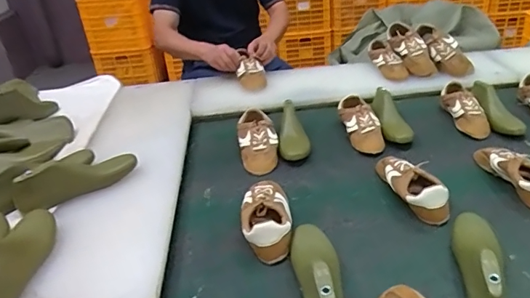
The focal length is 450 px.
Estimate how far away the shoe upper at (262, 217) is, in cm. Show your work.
Edges: (267, 180), (267, 264)
True size ≈ 16.5 cm
Size in the image = 264 - 180 = 84 px
Distance = focal length · true size / size in the image = 450 · 16.5 / 84 = 88.4 cm
